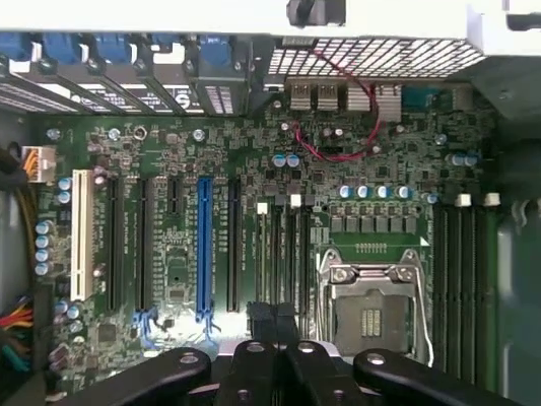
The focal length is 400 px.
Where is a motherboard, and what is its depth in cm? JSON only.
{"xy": [180, 220], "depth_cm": 27.7}
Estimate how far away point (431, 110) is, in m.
0.284
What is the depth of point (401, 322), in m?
0.277
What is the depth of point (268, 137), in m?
0.280
